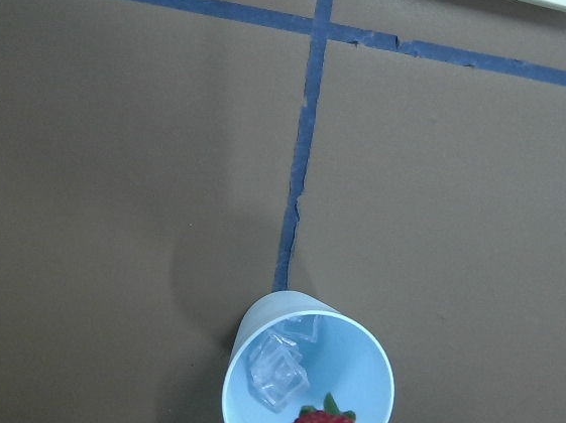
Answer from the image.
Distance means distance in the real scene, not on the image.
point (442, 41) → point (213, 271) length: 7.8 in.
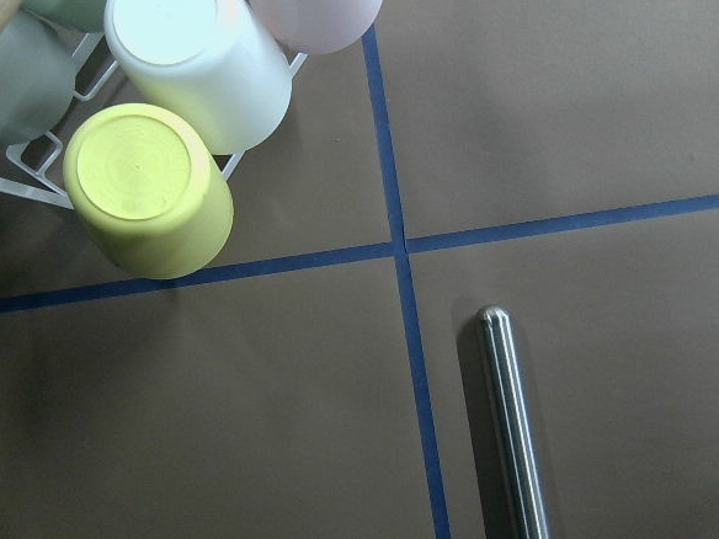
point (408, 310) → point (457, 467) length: 4.2 in.
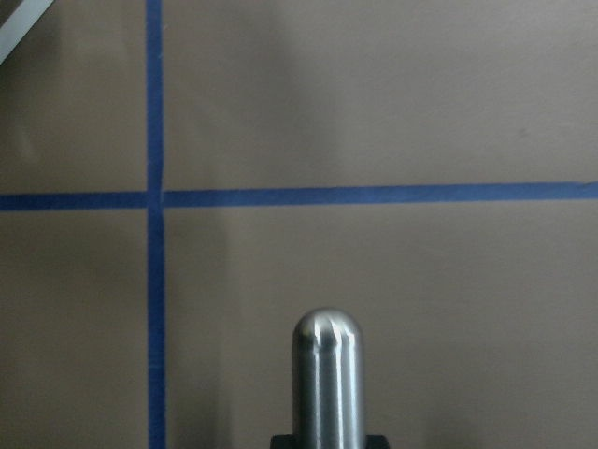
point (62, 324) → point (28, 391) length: 1.6 in.
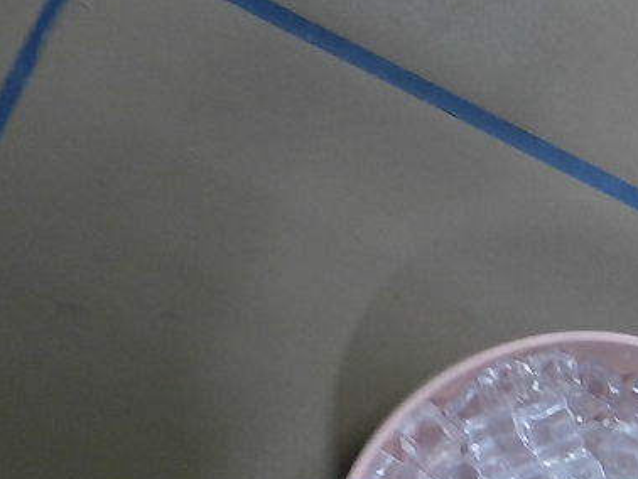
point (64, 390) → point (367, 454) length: 6.6 in.
